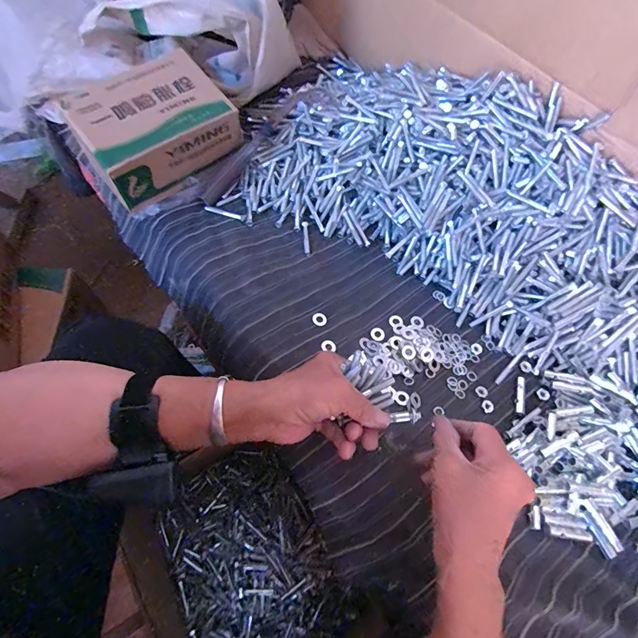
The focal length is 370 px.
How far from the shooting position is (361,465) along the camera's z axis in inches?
29.31

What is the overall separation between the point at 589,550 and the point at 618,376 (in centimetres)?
19.6

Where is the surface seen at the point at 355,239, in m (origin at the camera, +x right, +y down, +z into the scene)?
(0.050, -0.108, 0.507)

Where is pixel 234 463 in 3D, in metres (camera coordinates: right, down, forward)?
(-0.170, 0.290, 0.748)

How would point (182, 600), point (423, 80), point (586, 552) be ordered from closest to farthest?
1. point (586, 552)
2. point (423, 80)
3. point (182, 600)

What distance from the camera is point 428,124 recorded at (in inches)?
19.23

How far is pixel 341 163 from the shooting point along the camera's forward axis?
20.46 inches

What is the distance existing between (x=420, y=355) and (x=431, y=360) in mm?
14

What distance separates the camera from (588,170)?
17.52 inches

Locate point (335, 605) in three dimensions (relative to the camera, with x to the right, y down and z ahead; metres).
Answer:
(0.029, 0.483, 0.628)

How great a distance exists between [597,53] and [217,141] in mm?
465

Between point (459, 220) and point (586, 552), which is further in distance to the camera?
point (459, 220)

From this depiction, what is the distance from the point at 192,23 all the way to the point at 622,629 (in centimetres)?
87.6

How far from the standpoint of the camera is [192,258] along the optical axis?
47.2 cm

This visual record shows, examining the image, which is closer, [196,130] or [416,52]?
[196,130]

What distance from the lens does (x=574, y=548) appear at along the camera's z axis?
1.224 ft

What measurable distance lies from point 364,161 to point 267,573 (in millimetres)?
648

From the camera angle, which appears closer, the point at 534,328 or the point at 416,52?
the point at 534,328

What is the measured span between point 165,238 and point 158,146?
11.2 centimetres

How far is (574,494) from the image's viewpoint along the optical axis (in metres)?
0.383

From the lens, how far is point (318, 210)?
1.728 feet

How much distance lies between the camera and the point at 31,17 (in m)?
0.700

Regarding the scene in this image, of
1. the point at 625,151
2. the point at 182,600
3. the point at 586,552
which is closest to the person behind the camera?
the point at 586,552
